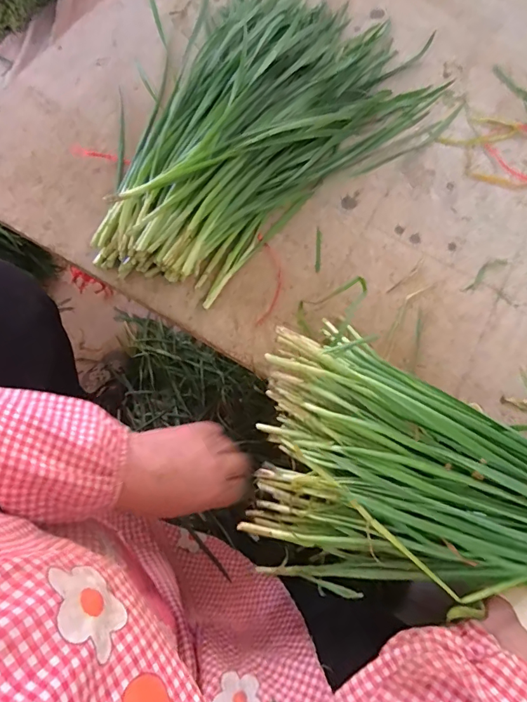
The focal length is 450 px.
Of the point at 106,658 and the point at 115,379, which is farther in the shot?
the point at 115,379

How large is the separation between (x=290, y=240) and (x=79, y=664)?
1.293 ft

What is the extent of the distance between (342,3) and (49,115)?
0.417 metres

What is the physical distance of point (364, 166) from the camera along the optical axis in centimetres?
51.2

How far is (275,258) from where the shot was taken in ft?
1.526

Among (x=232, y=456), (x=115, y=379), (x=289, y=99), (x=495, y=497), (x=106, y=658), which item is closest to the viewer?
(x=106, y=658)

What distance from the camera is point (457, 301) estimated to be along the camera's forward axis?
18.40 inches

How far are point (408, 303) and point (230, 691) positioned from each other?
36.4cm

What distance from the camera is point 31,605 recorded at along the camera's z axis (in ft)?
0.617

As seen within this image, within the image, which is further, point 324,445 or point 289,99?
point 289,99

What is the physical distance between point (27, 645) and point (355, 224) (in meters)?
0.448

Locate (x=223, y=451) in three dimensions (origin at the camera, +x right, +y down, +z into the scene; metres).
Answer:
(-0.034, 0.086, 0.384)

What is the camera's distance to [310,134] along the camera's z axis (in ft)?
1.592

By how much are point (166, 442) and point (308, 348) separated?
14.1 centimetres

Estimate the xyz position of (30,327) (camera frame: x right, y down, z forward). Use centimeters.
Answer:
(-21.7, -2.2, 40.9)

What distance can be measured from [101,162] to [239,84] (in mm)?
170

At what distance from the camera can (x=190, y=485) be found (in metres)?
0.353

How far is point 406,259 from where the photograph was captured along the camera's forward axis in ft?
1.581

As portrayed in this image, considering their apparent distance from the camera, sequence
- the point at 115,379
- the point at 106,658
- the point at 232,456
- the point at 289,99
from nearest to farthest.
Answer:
the point at 106,658
the point at 232,456
the point at 289,99
the point at 115,379

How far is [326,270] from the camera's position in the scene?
47.0 centimetres

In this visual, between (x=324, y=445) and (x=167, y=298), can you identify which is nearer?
(x=324, y=445)

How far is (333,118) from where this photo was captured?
1.669 feet

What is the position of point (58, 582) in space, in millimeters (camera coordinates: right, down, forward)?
(-96, 108, 208)
